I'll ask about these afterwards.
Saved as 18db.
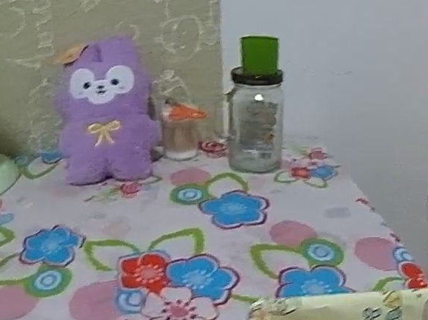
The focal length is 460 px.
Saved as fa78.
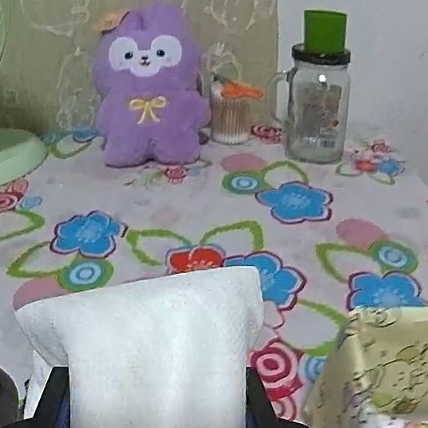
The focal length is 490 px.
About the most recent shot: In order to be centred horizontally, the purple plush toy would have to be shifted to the right.
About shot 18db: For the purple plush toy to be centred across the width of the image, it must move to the right.
